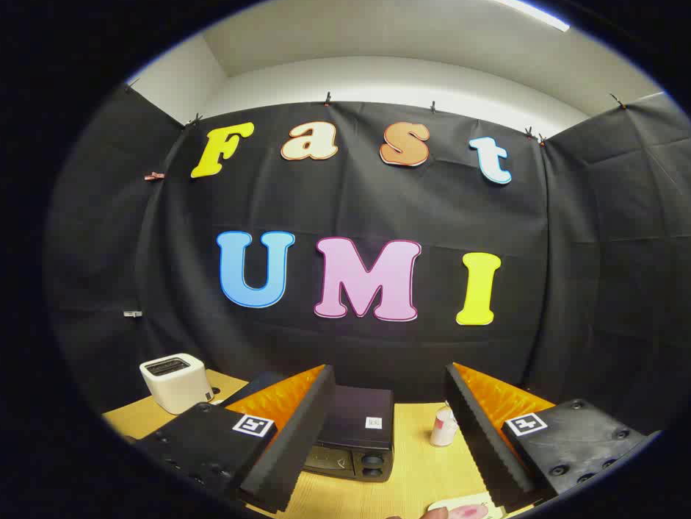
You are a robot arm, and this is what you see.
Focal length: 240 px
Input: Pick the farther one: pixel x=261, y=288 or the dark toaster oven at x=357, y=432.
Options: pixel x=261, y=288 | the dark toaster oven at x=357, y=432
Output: pixel x=261, y=288
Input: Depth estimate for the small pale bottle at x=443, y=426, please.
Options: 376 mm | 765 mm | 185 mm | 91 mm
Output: 376 mm
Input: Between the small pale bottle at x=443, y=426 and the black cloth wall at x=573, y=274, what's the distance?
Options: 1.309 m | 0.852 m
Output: 0.852 m
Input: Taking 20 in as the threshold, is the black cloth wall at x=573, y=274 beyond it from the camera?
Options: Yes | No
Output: Yes
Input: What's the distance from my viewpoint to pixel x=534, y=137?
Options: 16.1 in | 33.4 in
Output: 33.4 in
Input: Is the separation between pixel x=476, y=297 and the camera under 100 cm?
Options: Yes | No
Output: Yes
